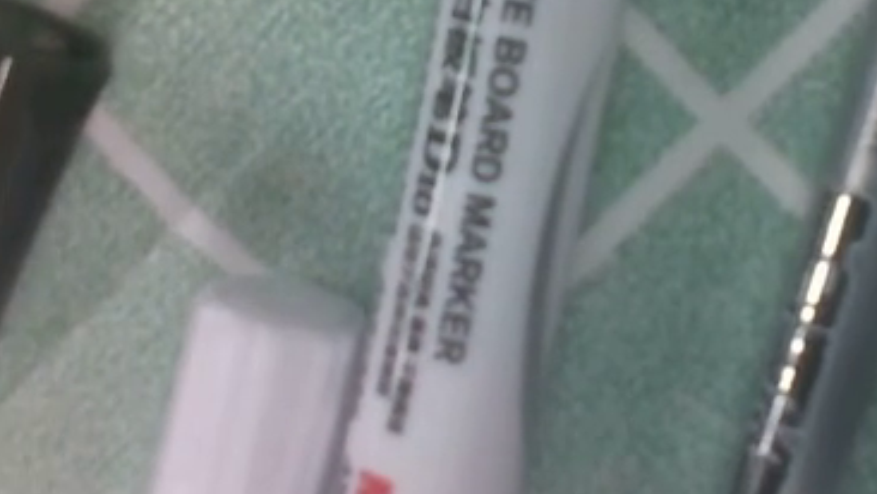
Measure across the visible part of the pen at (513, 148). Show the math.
True size ~ 1.3 cm
Edges: (418, 128), (586, 165)
Apparent size = sqrt((586 - 418)**2 + (165 - 128)**2) = 172 px
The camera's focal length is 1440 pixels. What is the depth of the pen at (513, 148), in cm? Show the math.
Depth = focal length * true size / apparent size = 1440 * 1.3 / 172 = 10.9 cm
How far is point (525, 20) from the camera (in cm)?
10.5
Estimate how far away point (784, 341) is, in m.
0.116
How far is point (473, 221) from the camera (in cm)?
10.8
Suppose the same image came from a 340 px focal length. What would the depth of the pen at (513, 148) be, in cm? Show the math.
Depth = focal length * true size / apparent size = 340 * 1.3 / 172 = 2.6 cm
